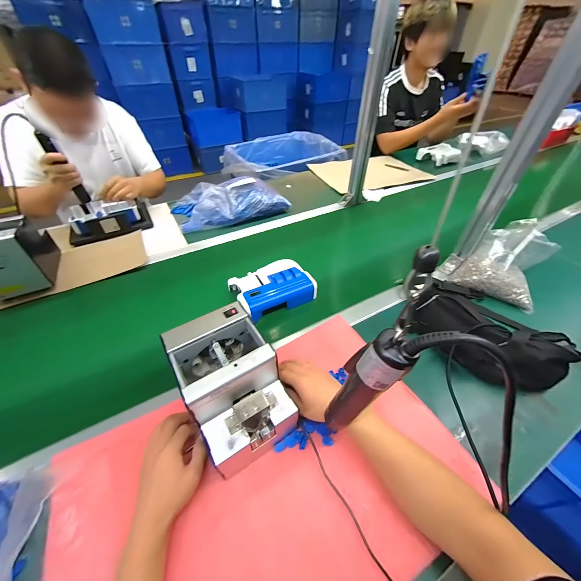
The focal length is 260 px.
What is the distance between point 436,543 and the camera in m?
0.31

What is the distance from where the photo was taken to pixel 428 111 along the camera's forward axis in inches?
58.01

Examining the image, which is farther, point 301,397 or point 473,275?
point 473,275

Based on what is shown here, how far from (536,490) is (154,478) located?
2.586ft

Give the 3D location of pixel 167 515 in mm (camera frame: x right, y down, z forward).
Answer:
(-145, 266, 309)

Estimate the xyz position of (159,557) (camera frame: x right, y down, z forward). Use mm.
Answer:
(-146, 298, 292)

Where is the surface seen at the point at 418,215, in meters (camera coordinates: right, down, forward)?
(0.504, -0.294, 1.026)

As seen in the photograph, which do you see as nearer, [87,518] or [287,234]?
[87,518]

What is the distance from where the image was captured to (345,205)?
3.191 feet

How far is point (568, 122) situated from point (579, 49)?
5.887ft

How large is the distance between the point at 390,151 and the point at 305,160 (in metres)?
0.46

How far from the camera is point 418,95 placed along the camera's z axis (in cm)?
139.4

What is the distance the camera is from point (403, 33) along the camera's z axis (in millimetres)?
1213

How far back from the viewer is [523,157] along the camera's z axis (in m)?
0.51

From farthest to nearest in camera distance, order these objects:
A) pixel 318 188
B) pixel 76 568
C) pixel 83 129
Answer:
pixel 318 188 → pixel 83 129 → pixel 76 568

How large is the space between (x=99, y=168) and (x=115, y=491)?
1.05 meters

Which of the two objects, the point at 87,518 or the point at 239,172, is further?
the point at 239,172

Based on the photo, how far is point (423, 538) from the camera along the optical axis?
31.9 centimetres

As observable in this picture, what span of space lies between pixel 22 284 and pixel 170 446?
0.58 metres

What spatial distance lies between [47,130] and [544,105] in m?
1.18

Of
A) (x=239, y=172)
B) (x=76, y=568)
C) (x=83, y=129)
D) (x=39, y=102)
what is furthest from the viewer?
(x=239, y=172)

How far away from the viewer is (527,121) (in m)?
0.48

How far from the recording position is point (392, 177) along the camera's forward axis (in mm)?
1250
